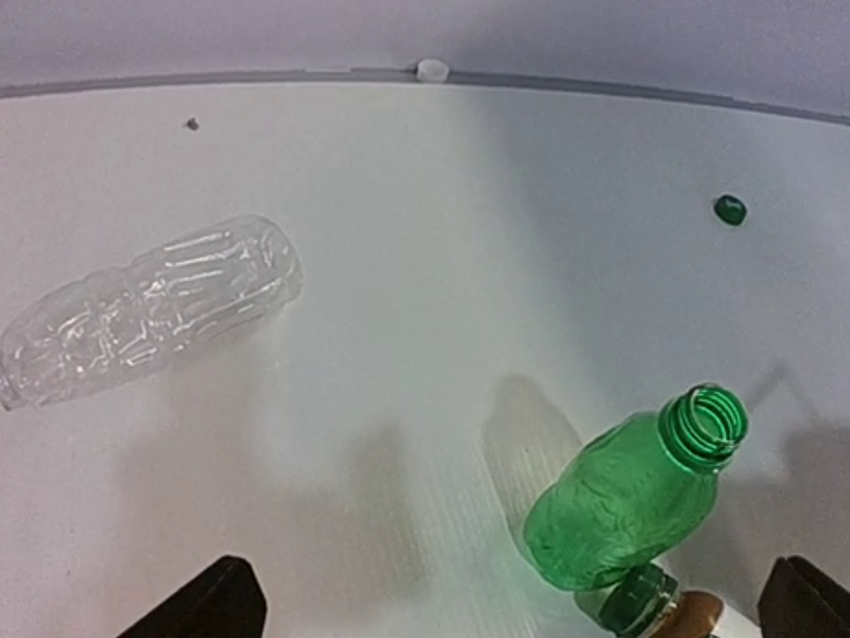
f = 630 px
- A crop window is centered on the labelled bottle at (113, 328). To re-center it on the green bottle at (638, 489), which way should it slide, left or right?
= right
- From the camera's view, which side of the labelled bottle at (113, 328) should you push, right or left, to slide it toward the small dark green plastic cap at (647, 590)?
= left
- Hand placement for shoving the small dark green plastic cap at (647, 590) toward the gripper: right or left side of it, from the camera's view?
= right
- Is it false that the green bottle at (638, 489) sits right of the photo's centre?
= no
